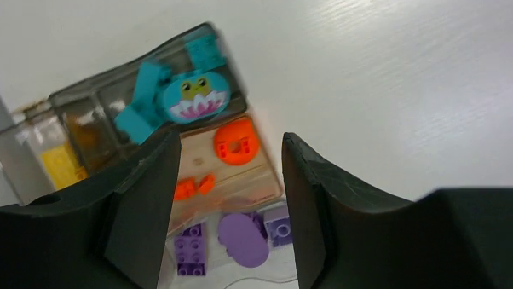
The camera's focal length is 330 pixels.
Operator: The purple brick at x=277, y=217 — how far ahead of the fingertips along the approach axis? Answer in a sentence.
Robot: The approach-axis offset between the TCP and the purple brick at x=277, y=217 is 4.0 centimeters.
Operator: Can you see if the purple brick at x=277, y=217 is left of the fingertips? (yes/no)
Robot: No
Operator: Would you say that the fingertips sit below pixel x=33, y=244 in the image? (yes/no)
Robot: No.
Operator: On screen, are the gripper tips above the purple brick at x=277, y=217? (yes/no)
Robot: Yes.
